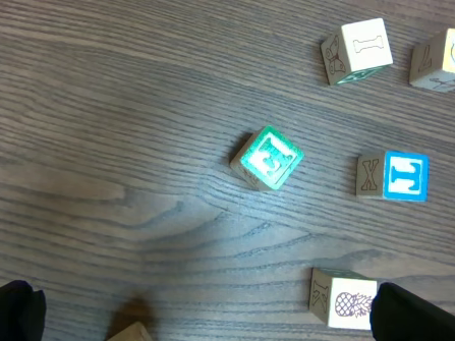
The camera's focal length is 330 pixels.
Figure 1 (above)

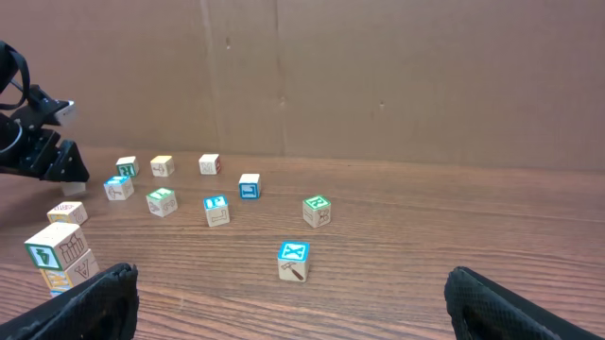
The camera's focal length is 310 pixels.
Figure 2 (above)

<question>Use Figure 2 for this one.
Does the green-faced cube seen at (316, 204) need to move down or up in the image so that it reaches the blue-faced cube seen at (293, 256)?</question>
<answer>down</answer>
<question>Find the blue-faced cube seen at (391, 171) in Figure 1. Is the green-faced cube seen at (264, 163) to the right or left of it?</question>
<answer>left</answer>
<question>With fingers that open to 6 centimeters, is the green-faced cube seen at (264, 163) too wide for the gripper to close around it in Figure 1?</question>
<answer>no</answer>
